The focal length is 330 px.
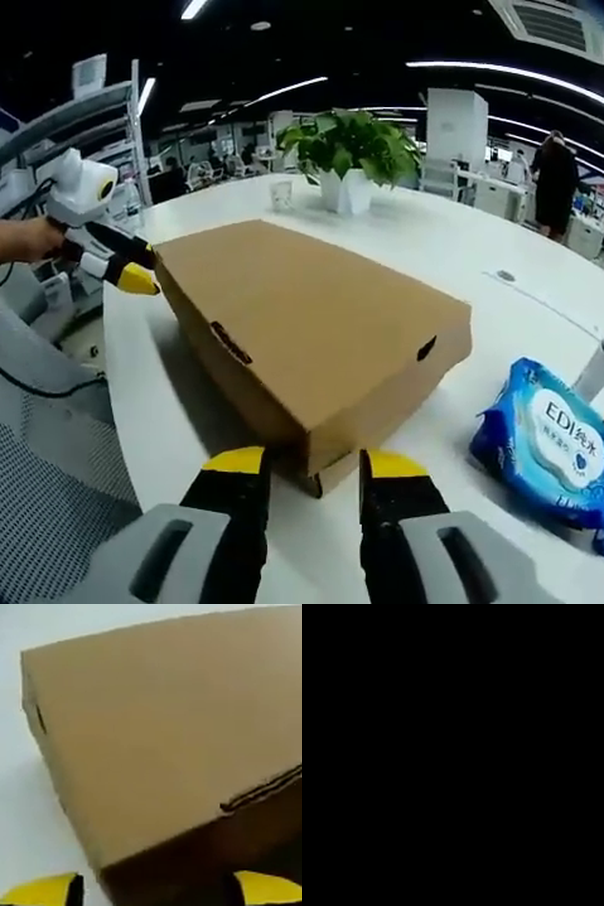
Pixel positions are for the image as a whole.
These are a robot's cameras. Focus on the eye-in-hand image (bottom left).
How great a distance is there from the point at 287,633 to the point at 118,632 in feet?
0.36

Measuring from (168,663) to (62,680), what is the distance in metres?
0.06

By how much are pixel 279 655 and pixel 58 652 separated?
12.8 centimetres

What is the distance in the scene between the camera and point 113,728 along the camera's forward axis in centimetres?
12.9

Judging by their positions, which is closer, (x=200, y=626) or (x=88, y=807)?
(x=88, y=807)

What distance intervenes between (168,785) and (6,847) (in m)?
0.14

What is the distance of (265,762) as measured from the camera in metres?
0.12

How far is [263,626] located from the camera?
20.0 centimetres

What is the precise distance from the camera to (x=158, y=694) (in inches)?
5.72

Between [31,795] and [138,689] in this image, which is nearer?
[138,689]

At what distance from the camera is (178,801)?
4.15 inches

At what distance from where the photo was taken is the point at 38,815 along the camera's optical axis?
8.55 inches

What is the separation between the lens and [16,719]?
0.28 metres

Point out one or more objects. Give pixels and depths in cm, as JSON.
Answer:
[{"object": "closed brown cardboard shoe box", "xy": [223, 727], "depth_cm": 13.0}]

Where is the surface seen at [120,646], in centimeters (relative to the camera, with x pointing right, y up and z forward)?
(-1.8, 6.1, 17.7)

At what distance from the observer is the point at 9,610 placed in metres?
0.44

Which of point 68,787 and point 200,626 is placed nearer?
point 68,787

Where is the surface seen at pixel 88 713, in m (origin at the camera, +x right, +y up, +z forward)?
(-0.026, 0.018, 0.136)
